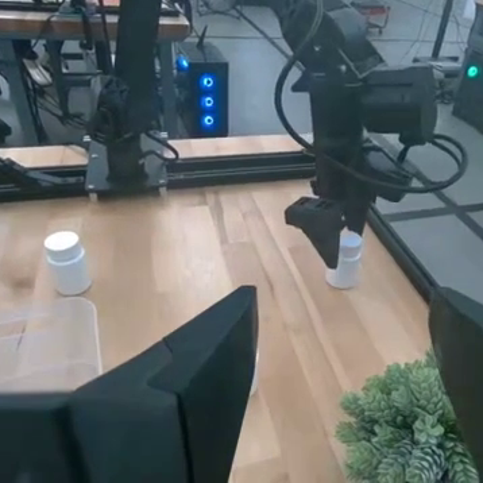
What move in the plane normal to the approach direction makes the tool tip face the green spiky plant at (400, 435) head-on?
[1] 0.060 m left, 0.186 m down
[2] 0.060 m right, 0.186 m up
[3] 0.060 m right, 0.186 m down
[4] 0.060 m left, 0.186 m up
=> 3
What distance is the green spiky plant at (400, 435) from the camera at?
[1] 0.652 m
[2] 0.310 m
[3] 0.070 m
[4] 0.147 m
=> 2
